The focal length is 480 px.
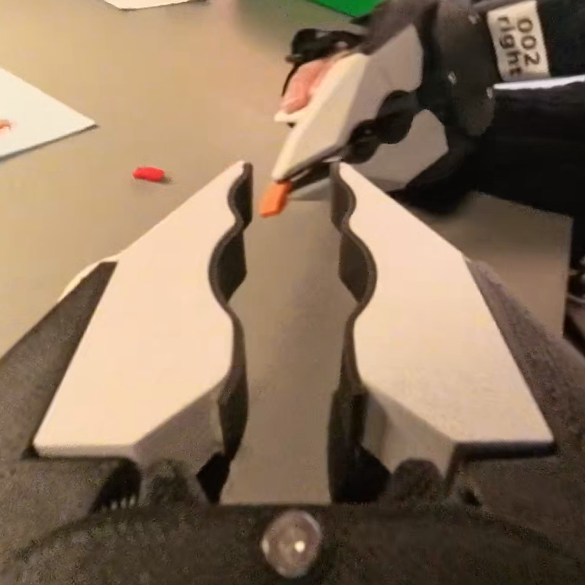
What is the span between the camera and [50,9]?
0.447m

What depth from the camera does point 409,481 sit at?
0.063 metres

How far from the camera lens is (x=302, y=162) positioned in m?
0.169

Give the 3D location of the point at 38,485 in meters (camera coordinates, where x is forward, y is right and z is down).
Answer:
(0.064, -0.031, 0.022)

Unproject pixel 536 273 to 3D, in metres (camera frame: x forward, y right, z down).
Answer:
(0.280, 0.143, -0.014)

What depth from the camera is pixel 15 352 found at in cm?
7.9

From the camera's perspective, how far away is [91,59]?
38.3 centimetres

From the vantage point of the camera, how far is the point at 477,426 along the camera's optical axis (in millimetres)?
69

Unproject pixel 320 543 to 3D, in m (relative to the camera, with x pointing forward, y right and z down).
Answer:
(0.056, 0.003, 0.026)

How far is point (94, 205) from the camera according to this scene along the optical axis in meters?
0.262

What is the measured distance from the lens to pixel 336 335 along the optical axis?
229 millimetres

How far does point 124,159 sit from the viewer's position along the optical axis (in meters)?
0.294
